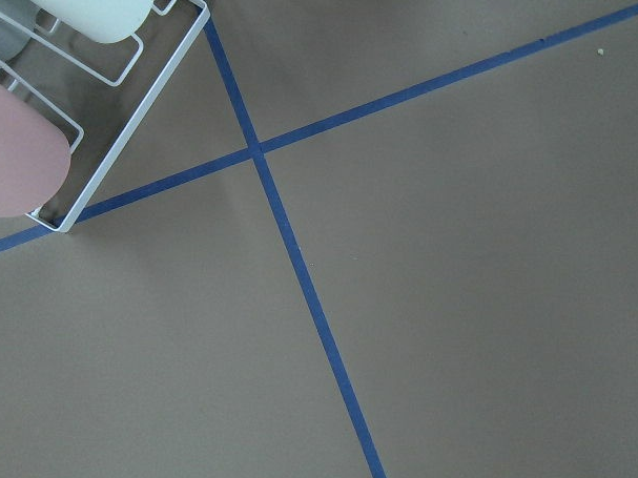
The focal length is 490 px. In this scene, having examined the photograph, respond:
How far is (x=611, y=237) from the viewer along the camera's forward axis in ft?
1.33

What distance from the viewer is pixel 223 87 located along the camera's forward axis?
1.361ft

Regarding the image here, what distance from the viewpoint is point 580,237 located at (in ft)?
1.33

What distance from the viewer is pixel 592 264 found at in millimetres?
403

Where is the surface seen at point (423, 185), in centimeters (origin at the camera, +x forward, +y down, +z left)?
(40.8, -4.5, -8.7)

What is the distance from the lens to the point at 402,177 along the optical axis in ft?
1.34

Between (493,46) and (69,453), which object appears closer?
(69,453)

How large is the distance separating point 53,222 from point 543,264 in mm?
406

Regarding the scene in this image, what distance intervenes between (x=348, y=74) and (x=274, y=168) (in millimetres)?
103

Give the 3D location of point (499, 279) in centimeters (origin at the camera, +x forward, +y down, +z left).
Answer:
(40.2, 3.4, -14.9)

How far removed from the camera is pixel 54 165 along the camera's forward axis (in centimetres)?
33.4

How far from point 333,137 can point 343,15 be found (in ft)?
0.35

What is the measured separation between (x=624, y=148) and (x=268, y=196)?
1.001 ft

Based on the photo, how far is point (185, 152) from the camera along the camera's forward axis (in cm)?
41.0

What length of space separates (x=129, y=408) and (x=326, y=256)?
0.650 ft

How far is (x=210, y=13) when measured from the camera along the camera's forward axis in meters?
0.42

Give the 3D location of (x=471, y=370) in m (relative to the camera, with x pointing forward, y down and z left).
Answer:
(0.396, 0.107, -0.124)

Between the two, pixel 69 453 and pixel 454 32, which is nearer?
pixel 69 453

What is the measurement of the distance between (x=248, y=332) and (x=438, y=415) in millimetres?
167

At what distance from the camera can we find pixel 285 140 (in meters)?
0.41
